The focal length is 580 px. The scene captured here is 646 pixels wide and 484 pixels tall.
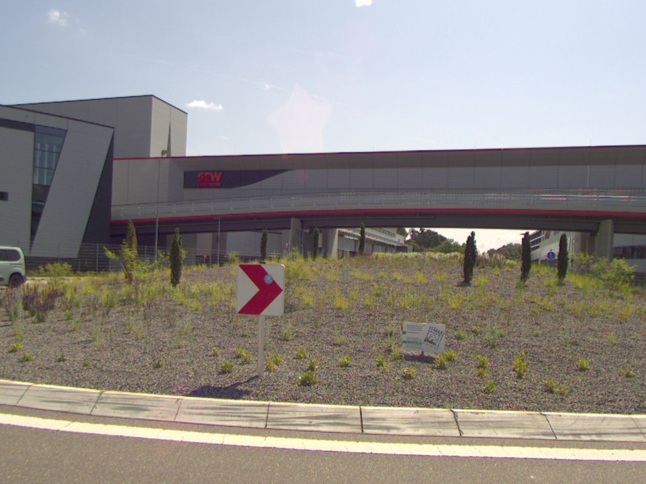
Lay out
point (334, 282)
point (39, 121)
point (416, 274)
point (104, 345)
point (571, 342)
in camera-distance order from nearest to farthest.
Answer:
point (104, 345) → point (571, 342) → point (334, 282) → point (416, 274) → point (39, 121)

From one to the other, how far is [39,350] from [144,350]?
1.23 meters

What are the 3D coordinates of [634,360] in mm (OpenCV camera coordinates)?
(3780, 1401, 7510)

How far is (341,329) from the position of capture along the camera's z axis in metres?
8.14

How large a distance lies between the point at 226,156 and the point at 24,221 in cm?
2403

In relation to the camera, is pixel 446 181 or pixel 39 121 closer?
pixel 39 121

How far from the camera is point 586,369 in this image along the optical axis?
685cm

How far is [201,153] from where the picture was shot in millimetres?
66392

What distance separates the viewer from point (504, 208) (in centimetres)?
4951

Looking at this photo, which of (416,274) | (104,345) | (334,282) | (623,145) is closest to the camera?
(104,345)

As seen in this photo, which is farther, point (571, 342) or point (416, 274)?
point (416, 274)

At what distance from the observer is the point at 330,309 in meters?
9.54

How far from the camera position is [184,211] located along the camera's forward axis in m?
54.6

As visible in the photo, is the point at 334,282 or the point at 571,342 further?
the point at 334,282

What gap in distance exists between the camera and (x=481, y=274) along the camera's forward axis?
1490 cm

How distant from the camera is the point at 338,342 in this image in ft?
24.3

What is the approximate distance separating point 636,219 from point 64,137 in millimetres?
48613

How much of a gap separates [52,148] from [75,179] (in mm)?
3409

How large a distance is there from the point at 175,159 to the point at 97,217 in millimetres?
15430

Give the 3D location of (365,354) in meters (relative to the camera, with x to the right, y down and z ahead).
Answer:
(0.49, 1.27, 6.90)

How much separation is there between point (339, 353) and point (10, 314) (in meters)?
5.63

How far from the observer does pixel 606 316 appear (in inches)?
423

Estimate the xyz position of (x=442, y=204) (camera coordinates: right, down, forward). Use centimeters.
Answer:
(962, -290, 4869)
